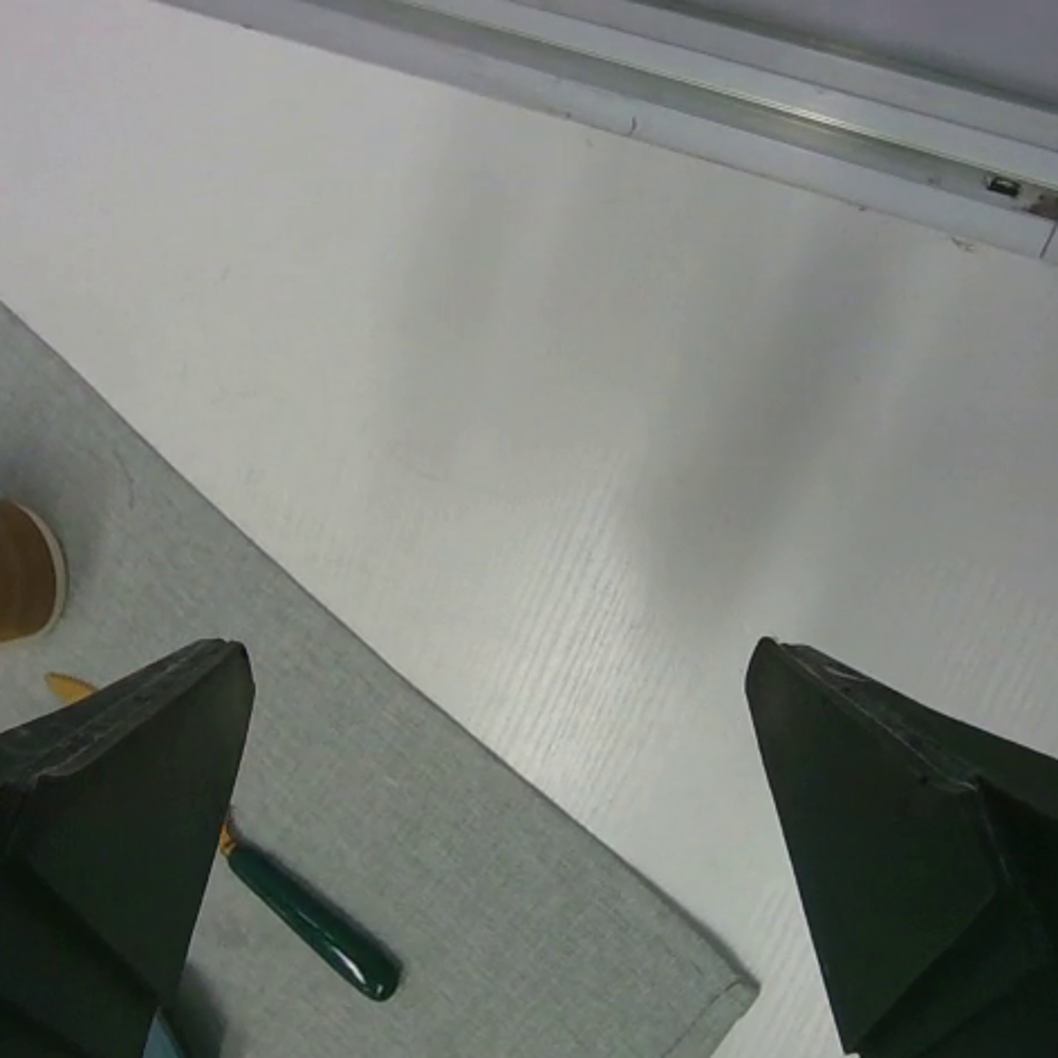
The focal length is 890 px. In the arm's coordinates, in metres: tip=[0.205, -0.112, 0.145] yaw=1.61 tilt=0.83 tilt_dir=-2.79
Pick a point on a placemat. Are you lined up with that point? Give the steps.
Placemat: at (548, 962)
Where the gripper would land if lowered vertically: (636, 552)
Error right in the picture: about -0.028 m
Error up in the picture: about -0.146 m
Picture right, in the arm's axes = (cos(yaw), sin(yaw)) = (cos(1.61), sin(1.61)) = (-0.039, 0.999)
Picture up, in the arm's axes = (-sin(yaw), cos(yaw)) = (-0.999, -0.039)
Move = error right * picture right + error up * picture up = -0.028 * (-0.039, 0.999) + (-0.146) * (-0.999, -0.039) = (0.147, -0.022) m
Target = tip + move = (0.205, -0.112) + (0.147, -0.022) = (0.352, -0.134) m
Distance to move = sqrt(0.147^2 + (-0.022)^2) = 0.149 m
Lined up (within 0.02 m)? 0.149 >= 0.02, so no
